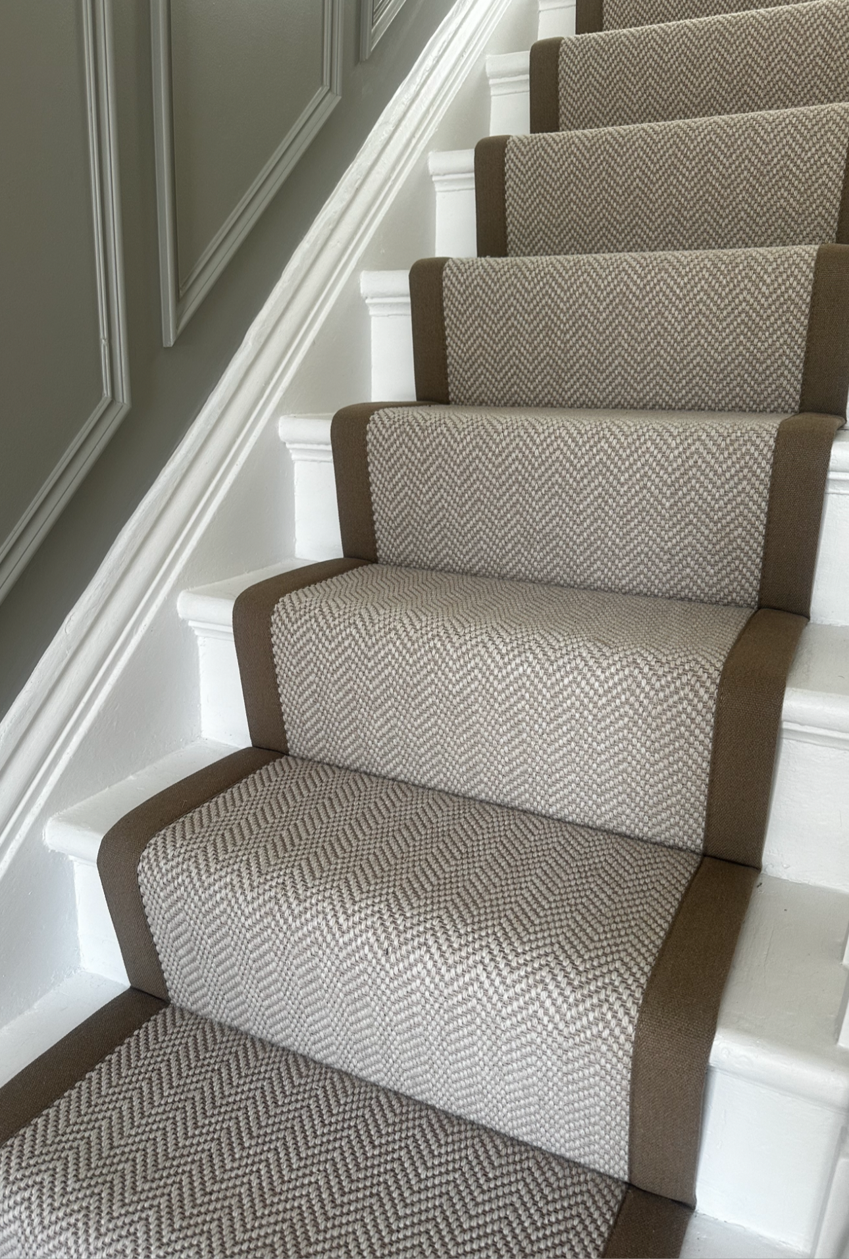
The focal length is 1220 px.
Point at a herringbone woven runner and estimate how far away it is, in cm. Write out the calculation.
Position in the image: (422, 943)
Edges: (143, 856), (638, 1011)
Size in pixels = √((638 − 143)² + (1011 − 856)²) = 519 px
True size ≈ 48.0 cm
Distance from the camera = focal length × true size ÷ size in pixels = 1220 × 48.0 ÷ 519 = 112.8 cm
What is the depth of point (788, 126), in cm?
161.3
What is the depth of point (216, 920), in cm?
117.7
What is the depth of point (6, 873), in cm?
124.5
